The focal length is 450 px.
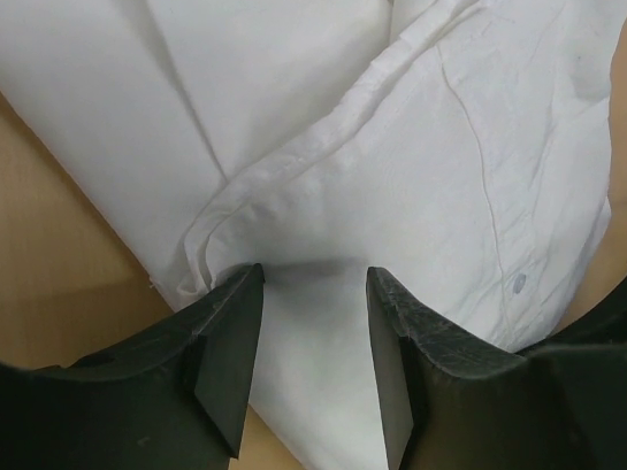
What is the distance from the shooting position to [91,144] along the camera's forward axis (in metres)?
0.12

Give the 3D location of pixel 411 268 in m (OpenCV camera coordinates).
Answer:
(0.040, 0.014, 0.184)

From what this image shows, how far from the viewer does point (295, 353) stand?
165 mm

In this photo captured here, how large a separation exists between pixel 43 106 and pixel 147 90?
2.6 centimetres

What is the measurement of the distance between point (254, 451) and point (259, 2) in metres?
0.16

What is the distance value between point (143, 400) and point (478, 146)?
0.585 ft

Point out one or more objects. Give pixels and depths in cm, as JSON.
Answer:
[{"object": "white cloth", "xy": [419, 116], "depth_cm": 16.9}]

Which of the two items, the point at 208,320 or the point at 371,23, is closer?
the point at 208,320

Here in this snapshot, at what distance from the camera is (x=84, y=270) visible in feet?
0.40

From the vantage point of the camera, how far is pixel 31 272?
0.12 m

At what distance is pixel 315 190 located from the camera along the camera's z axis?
0.487ft

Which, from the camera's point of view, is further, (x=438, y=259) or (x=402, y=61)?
(x=438, y=259)

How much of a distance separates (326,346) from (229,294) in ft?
0.22

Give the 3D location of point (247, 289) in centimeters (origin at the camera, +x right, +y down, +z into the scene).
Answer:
(-1.8, 1.5, 12.5)

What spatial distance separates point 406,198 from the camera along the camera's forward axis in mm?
173

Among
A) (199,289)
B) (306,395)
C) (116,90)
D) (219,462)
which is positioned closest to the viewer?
(219,462)

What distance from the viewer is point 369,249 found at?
0.552ft

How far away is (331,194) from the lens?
0.15 meters
